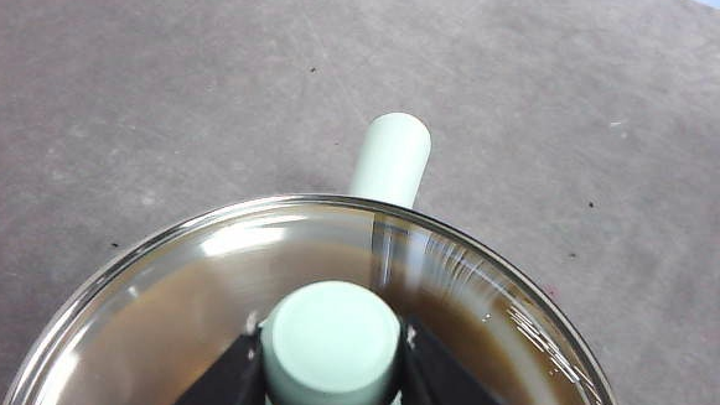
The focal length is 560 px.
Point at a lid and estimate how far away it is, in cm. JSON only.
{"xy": [143, 328], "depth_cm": 16.4}
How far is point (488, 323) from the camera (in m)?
0.174
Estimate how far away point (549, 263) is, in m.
0.369
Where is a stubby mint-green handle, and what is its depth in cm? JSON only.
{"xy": [395, 148], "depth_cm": 25.3}
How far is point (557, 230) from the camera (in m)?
0.387
